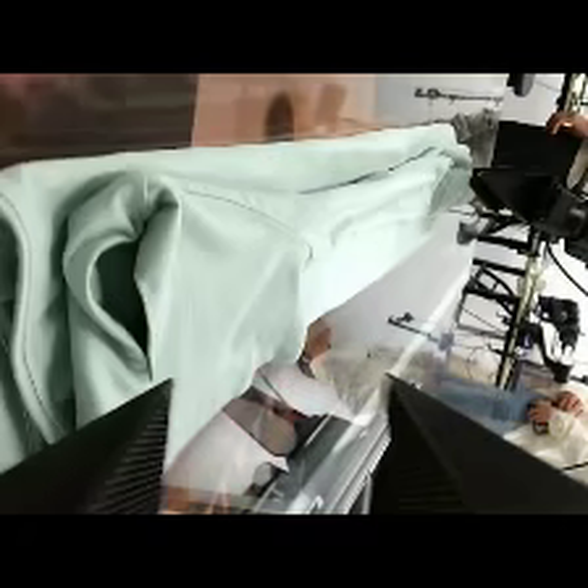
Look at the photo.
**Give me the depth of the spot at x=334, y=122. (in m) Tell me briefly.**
The distance from the camera to the spot at x=334, y=122 is 0.472m.

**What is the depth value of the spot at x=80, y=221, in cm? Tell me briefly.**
From the lens, the spot at x=80, y=221 is about 23.4cm away.

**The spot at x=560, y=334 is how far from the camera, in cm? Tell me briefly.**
The depth of the spot at x=560, y=334 is 288.2cm.

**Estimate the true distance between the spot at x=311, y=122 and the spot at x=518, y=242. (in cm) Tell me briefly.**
The spot at x=311, y=122 and the spot at x=518, y=242 sit about 239.4cm from each other.

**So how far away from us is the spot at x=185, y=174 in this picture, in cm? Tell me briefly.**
From the lens, the spot at x=185, y=174 is about 30.2cm away.

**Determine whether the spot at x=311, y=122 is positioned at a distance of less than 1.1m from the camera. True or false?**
True

